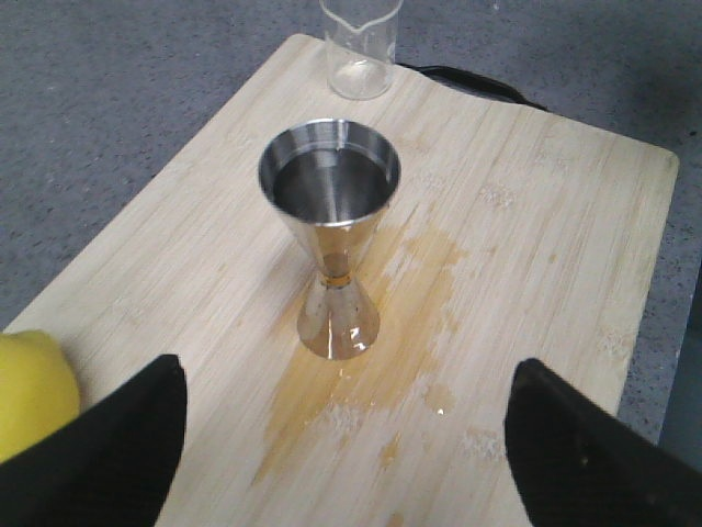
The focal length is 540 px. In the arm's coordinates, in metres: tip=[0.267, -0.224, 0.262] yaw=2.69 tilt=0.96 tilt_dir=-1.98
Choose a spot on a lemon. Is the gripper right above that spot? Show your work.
Lemon: pixel (40, 400)
Going straight down, the gripper lands at: (356, 501)
Error right in the image ≈ -0.116 m
Error up in the image ≈ 0.025 m
Image right, in the arm's axes = (cos(yaw), sin(yaw)) = (cos(2.69), sin(2.69)) = (-0.900, 0.436)
Image up, in the arm's axes = (-sin(yaw), cos(yaw)) = (-0.436, -0.900)
Move = error right · image right + error up · image up = -0.116 · (-0.900, 0.436) + 0.025 · (-0.436, -0.900) = (0.093, -0.073) m
New position = tip + move = (0.267, -0.224) + (0.093, -0.073) = (0.360, -0.297) m
Length of the move = √(0.093² + (-0.073)²) = 0.118 m
Lined up (within 0.02 m)? 0.118 ≥ 0.02, so no
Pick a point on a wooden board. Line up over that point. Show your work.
Wooden board: pixel (512, 251)
Going straight down, the gripper lands at: (356, 501)
Error right in the image ≈ 0.085 m
Error up in the image ≈ 0.123 m
Image right, in the arm's axes = (cos(yaw), sin(yaw)) = (cos(2.69), sin(2.69)) = (-0.900, 0.436)
Image up, in the arm's axes = (-sin(yaw), cos(yaw)) = (-0.436, -0.900)
Move = error right · image right + error up · image up = 0.085 · (-0.900, 0.436) + 0.123 · (-0.436, -0.900) = (-0.130, -0.074) m
New position = tip + move = (0.267, -0.224) + (-0.130, -0.074) = (0.137, -0.298) m
Length of the move = √((-0.130)² + (-0.074)²) = 0.150 m
Lined up before moving (within 0.02 m)? 0.150 ≥ 0.02, so no
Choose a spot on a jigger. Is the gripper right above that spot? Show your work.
Jigger: pixel (330, 170)
Going straight down, the gripper lands at: (356, 501)
Error right in the image ≈ -0.008 m
Error up in the image ≈ 0.088 m
Image right, in the arm's axes = (cos(yaw), sin(yaw)) = (cos(2.69), sin(2.69)) = (-0.900, 0.436)
Image up, in the arm's axes = (-sin(yaw), cos(yaw)) = (-0.436, -0.900)
Move = error right · image right + error up · image up = -0.008 · (-0.900, 0.436) + 0.088 · (-0.436, -0.900) = (-0.031, -0.083) m
New position = tip + move = (0.267, -0.224) + (-0.031, -0.083) = (0.236, -0.307) m
Length of the move = √((-0.031)² + (-0.083)²) = 0.089 m
Lined up (within 0.02 m)? 0.089 ≥ 0.02, so no
